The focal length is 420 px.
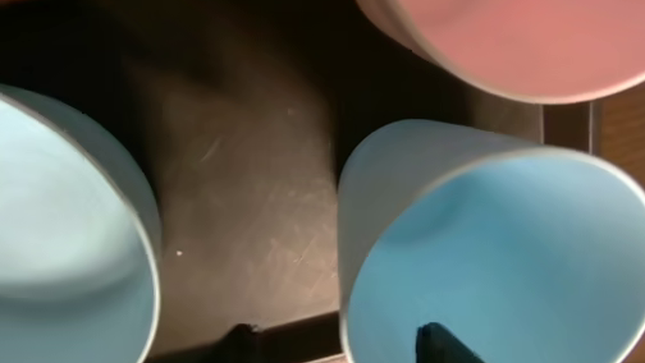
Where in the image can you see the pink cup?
(547, 19)

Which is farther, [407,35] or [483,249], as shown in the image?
[483,249]

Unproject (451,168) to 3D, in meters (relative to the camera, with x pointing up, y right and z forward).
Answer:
(0.002, 0.024, 0.078)

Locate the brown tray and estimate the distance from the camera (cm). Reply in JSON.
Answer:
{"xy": [255, 187], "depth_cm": 16.4}

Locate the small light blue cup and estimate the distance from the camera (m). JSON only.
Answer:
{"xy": [522, 275], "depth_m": 0.120}

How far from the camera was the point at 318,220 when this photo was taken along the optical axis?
171mm

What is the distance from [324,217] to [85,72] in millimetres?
101

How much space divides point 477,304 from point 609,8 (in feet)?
0.278

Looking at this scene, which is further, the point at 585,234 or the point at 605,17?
the point at 585,234

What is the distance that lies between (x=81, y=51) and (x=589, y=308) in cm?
17.2

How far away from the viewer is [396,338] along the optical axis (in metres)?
0.112

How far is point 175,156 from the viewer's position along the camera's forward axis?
0.157 metres

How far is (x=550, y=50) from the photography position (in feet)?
0.260

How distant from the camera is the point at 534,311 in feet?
0.368

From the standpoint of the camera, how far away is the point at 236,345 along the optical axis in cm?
7.9

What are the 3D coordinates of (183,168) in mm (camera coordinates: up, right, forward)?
(5, -52, 159)

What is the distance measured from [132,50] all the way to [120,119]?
0.025 meters

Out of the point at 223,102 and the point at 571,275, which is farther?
the point at 223,102

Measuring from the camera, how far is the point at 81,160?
0.152 m

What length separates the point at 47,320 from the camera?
164 millimetres
